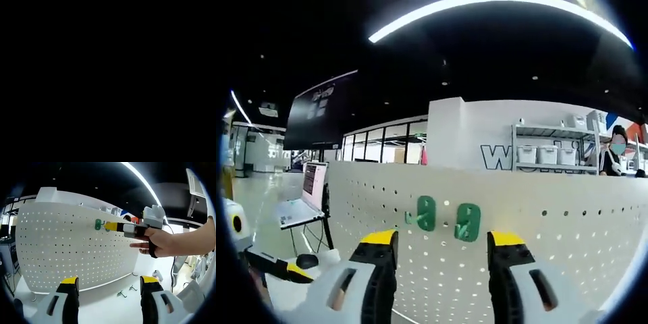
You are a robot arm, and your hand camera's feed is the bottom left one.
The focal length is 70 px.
Query: What's the distance from my viewpoint to the point at (54, 274)?
A) 75 mm
B) 46 mm
C) 121 mm
D) 195 mm
Result: D)
Query: Would you say the white pegboard located at (60, 249) is behind the point at (65, 198), depth-wise, from the camera's view?
A) No
B) Yes
Result: A)
Query: Does the point at (94, 281) appear deeper in the image than the point at (135, 187)?
A) No
B) Yes
Result: A)
Query: Relative to the point at (97, 294), how far back does the point at (81, 201) sit?
A) 3161 mm
B) 1968 mm
Result: B)
Query: How far into the scene is the point at (128, 264), counting from the camera?
A) 467 mm
B) 74 mm
C) 137 mm
D) 253 mm
Result: A)
Query: Could you tell me how far apart the white pegboard located at (60, 249) and the point at (128, 264) really are?
A) 219 mm
B) 414 mm
C) 116 mm
D) 782 mm
Result: B)
